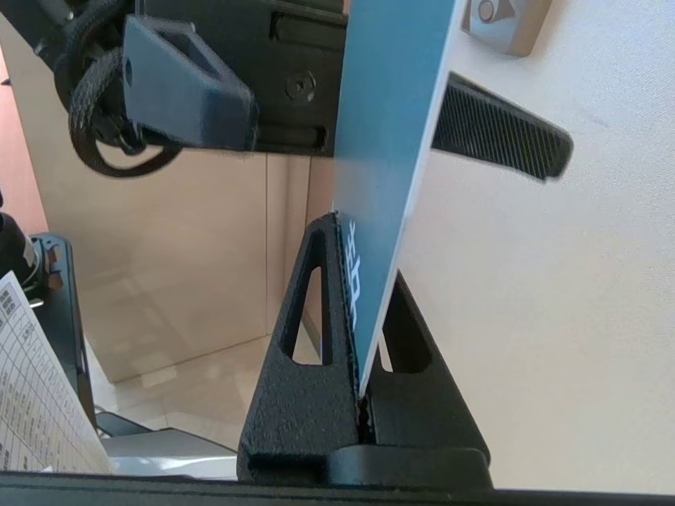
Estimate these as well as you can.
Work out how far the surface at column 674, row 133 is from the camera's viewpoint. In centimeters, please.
28.6 cm

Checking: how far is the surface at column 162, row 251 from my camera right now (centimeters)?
80.1 cm

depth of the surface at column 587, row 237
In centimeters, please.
35.4 cm

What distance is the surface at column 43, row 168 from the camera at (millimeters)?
612 mm

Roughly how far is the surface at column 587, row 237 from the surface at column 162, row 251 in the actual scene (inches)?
26.6 in

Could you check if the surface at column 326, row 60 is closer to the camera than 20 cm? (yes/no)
yes

